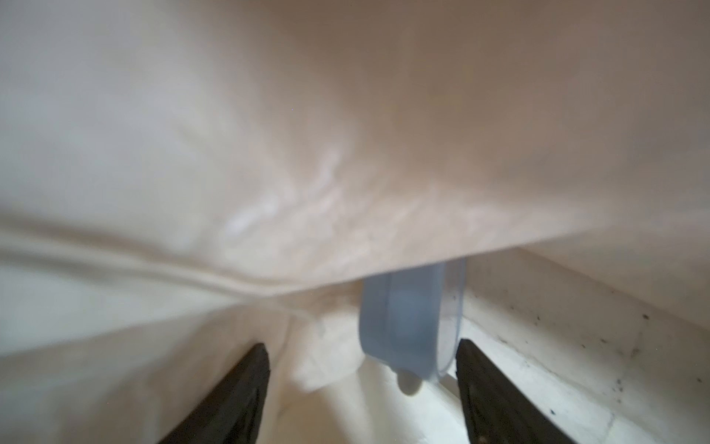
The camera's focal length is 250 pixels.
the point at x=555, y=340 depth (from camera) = 6.2 inches
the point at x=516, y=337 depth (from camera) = 6.6 inches
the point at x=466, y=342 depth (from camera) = 3.8 inches
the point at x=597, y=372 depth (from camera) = 5.7 inches
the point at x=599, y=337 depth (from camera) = 5.9 inches
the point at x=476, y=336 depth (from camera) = 6.9 inches
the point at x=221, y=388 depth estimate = 2.9 inches
